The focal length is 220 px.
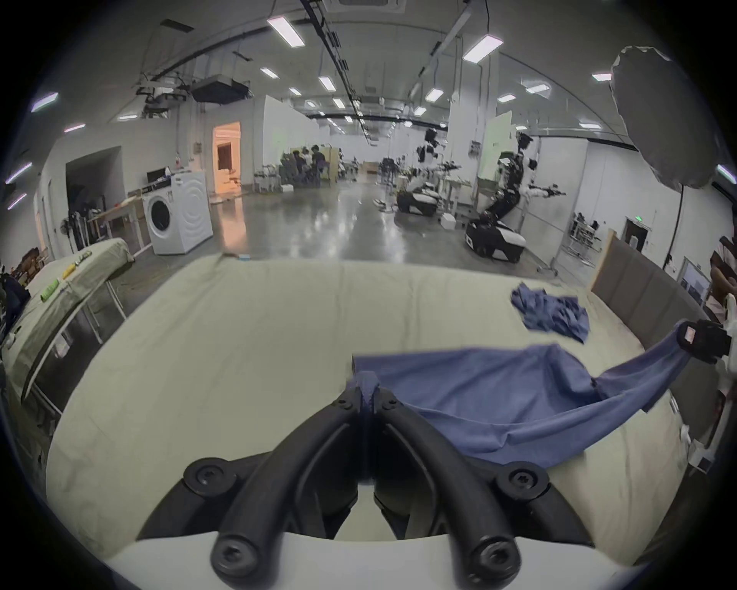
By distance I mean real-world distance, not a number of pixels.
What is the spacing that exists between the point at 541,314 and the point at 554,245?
2484 millimetres

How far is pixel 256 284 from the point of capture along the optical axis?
0.579 metres

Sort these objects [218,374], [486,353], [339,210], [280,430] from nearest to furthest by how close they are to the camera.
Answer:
[280,430] → [218,374] → [486,353] → [339,210]

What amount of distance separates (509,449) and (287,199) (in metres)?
5.137

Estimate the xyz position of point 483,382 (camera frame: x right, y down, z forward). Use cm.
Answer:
(20.4, 15.5, 33.6)

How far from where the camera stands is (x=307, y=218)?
303.1cm

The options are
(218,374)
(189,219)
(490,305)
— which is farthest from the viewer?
(189,219)

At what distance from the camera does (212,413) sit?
0.256 m

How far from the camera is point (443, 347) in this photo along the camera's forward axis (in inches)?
17.16

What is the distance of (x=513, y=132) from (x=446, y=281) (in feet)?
11.218

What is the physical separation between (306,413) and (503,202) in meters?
2.647

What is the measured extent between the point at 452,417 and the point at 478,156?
6.233 metres

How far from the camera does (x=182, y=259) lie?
1.664 metres

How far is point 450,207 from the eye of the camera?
3.669 meters

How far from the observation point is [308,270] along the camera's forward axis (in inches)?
26.24

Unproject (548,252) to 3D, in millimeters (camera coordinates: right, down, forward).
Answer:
(2337, -571, 2167)

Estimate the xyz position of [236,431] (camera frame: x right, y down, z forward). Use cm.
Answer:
(-19.6, 20.0, 24.3)

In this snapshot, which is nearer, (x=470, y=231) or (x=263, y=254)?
(x=263, y=254)

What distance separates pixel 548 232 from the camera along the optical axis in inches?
84.52

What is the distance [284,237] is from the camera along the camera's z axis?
7.568 feet

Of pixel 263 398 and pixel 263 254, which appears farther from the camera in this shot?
pixel 263 254

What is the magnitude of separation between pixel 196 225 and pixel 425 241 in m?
2.677

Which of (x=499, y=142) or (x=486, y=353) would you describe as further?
(x=499, y=142)
